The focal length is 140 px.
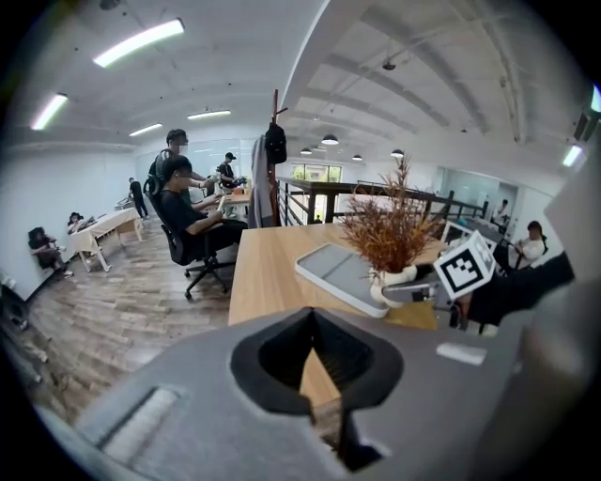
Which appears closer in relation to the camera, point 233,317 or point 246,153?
point 233,317

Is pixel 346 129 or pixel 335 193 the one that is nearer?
pixel 335 193

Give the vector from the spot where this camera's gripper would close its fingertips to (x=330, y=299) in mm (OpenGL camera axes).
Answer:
(53, -109, -251)

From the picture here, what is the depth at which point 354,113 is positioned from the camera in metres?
3.84

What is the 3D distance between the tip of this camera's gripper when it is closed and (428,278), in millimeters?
214

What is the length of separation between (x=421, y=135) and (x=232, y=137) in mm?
7191

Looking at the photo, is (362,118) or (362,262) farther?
(362,118)

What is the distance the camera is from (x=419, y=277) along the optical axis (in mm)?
236

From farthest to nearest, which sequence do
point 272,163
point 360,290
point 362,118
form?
point 362,118 > point 272,163 > point 360,290

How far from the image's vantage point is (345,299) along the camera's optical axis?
346mm

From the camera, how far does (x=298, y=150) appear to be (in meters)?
5.72

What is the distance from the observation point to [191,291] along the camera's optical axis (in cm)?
118.5

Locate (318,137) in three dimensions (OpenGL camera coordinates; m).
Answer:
(0.501, 4.419, -5.397)

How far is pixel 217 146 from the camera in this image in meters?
3.80

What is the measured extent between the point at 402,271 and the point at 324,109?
5693 mm

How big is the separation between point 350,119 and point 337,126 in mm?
647

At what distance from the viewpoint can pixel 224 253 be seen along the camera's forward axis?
1901 millimetres

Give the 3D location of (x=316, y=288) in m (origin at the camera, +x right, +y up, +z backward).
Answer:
(0.028, -0.144, -0.394)

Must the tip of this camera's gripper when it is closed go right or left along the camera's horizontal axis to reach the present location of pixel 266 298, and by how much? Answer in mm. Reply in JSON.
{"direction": "left", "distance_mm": 117}

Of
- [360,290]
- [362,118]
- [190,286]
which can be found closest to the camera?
[360,290]

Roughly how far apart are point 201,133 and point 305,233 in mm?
5574

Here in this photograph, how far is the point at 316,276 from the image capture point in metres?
0.40

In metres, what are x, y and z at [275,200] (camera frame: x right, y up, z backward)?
(-0.254, 0.308, -1.101)

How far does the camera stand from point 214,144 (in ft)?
12.27

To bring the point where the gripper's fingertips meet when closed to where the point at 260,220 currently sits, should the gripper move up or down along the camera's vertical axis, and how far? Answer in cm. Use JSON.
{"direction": "up", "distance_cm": 19.6}

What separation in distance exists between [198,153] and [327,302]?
586.7cm

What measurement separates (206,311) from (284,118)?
20.196 ft
